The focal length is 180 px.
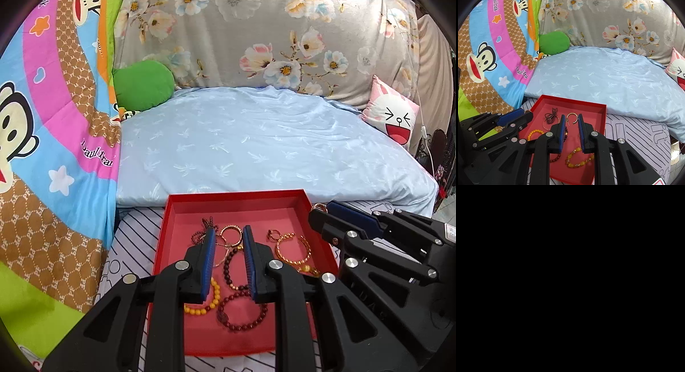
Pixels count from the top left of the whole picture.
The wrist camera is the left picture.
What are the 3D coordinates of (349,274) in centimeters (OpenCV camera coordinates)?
(5.9, 4.3, 6.1)

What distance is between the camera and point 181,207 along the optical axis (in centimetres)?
30.2

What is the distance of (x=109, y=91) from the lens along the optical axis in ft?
1.696

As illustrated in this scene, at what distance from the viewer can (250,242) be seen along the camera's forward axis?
0.319ft

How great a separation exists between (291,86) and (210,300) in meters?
1.072

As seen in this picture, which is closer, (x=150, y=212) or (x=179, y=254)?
(x=179, y=254)

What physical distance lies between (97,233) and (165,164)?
20.4 centimetres

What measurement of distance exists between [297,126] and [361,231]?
1.775ft

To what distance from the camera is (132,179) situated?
0.328 m

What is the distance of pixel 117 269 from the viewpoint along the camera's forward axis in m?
0.219

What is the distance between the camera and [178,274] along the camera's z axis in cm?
6.8

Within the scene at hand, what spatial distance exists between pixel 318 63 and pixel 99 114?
1.072 meters

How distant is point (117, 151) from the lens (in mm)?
373

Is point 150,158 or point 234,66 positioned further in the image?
point 234,66

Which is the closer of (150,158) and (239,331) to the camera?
(239,331)

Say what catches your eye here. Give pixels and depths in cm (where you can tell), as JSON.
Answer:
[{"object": "gold bangle", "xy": [293, 249]}, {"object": "green cushion", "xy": [142, 84], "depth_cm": 64.3}, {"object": "gold hoop earring", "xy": [231, 234]}, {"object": "pink face pillow", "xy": [395, 118]}, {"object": "pale blue quilt", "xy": [257, 149], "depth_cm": 41.8}, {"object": "red tray", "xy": [182, 200], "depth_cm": 29.4}]

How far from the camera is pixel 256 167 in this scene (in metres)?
0.364

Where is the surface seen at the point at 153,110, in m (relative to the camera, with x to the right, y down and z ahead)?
(-0.327, -0.330, 0.670)
